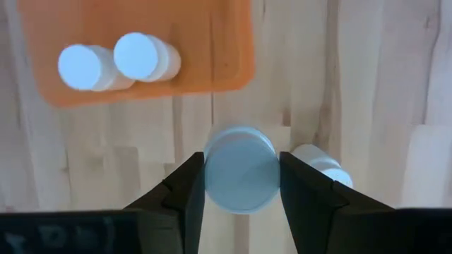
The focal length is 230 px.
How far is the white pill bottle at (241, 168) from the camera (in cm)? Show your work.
Actual size ≈ 4.3 cm
Edges: (240, 125), (244, 214)
Size in the image = √((244 − 240)² + (214 − 125)²) = 89 px
Distance from the camera = focal length × actual size ÷ size in the image = 230 × 4.3 ÷ 89 = 11.1 cm
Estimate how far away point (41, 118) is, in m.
0.267
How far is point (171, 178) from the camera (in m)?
0.078
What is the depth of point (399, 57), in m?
0.241
